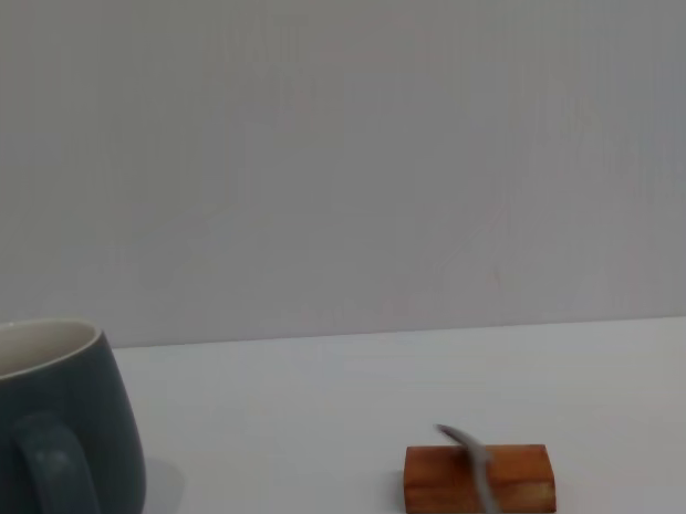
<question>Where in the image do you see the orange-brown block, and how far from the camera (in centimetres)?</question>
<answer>column 521, row 478, 27.3 cm</answer>
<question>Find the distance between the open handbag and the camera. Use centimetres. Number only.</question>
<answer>can't see any open handbag</answer>
